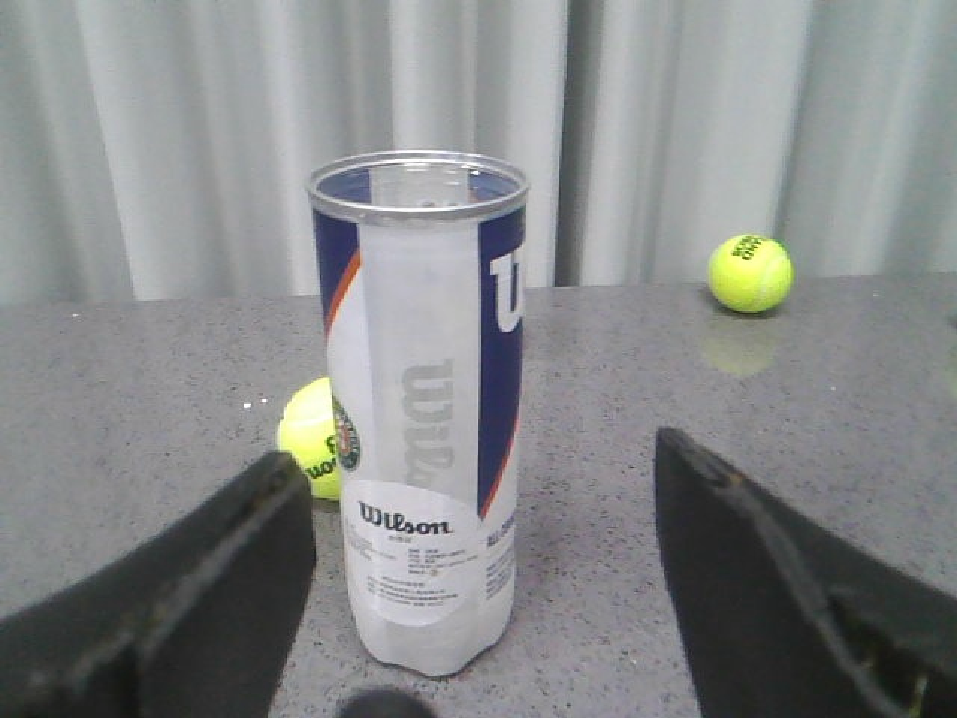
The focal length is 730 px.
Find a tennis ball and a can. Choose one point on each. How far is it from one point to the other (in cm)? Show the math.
Tennis ball: at (749, 269), depth ≈ 60.8 cm
Can: at (420, 231), depth ≈ 22.2 cm
Offset across the image ≈ 24.1 cm
Depth offset = 60.8 - 22.2 = 38.6 cm
Total distance = √(offset across the image² + depth offset²) = √(24.1² + 38.6²) = 45.5 cm
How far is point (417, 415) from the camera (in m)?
0.25
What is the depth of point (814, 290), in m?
0.69
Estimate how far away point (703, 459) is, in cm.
10.2
